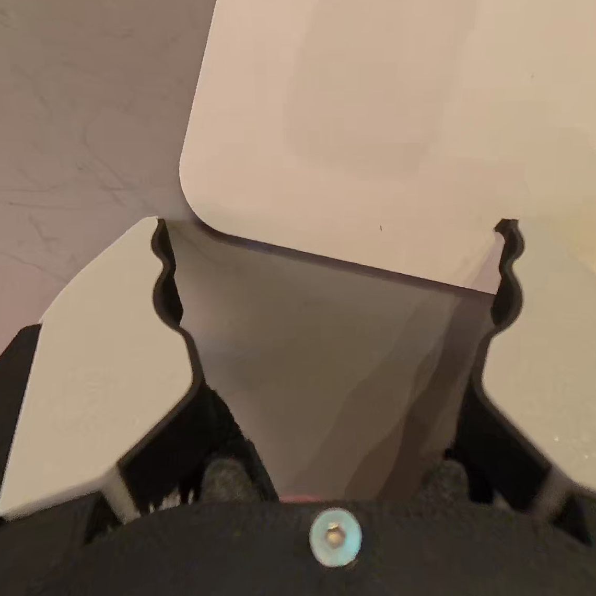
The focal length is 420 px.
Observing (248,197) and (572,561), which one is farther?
(248,197)

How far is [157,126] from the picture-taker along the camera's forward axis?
0.137 meters

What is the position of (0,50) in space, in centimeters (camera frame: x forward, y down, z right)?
(13.8, -8.2, -9.7)

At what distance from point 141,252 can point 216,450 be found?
7.5 centimetres

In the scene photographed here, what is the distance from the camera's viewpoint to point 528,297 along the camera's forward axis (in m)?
0.086

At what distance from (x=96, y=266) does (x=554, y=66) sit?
15.0 cm

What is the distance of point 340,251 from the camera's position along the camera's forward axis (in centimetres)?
13.7

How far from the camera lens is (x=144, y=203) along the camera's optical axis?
0.141 meters

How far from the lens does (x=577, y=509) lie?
57 mm

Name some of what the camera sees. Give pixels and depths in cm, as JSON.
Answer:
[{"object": "grey table", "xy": [24, 99], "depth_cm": 13.9}, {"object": "white whiteboard", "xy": [513, 45], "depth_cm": 12.4}]

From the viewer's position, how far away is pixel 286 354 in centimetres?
14.4

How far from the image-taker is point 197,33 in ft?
0.434

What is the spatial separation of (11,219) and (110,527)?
0.118 metres

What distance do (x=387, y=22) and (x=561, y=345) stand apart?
0.373 feet

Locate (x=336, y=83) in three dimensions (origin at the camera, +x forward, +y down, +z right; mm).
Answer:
(130, -72, 13)

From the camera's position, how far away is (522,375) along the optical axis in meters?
0.072
